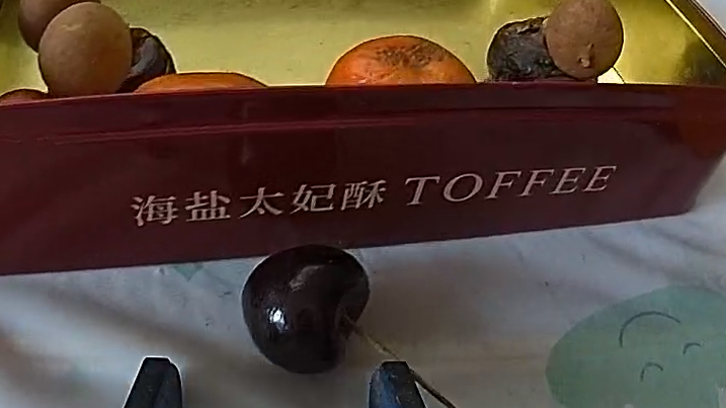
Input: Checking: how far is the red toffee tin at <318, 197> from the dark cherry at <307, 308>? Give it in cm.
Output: 2.8
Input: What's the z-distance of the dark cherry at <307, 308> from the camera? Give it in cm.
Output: 12.2
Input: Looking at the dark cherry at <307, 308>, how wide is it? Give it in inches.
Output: 1.0
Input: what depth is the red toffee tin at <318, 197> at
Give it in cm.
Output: 13.8
